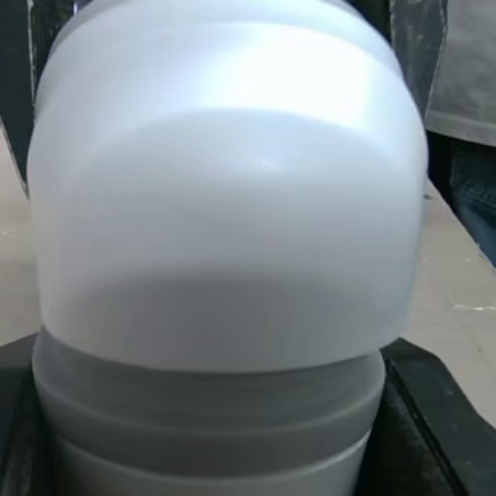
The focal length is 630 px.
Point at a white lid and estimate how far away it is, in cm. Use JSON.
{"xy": [228, 153], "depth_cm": 5.4}
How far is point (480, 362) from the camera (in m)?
0.20
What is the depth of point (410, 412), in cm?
7.0
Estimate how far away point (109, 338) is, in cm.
6.1
